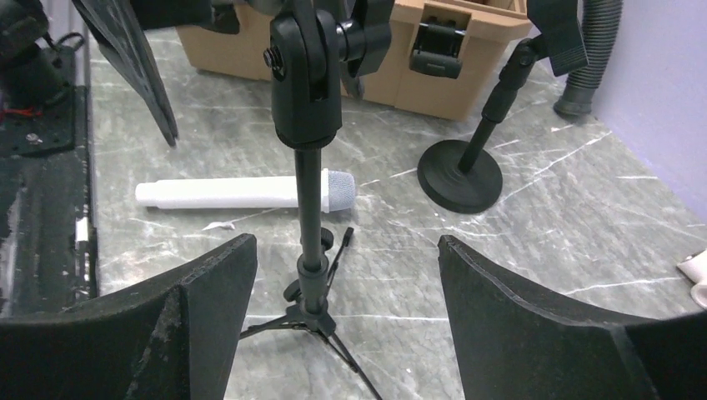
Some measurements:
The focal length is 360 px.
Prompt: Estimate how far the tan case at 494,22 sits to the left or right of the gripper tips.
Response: Right: 14.2 centimeters.

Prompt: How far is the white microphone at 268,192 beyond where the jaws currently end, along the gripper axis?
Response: Roughly 17.6 centimeters.

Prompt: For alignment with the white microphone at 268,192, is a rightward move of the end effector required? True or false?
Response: False.

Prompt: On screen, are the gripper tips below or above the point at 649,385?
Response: Above.

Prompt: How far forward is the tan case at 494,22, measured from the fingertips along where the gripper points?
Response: Roughly 29.2 centimeters.

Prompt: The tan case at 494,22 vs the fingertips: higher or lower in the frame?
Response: Higher.

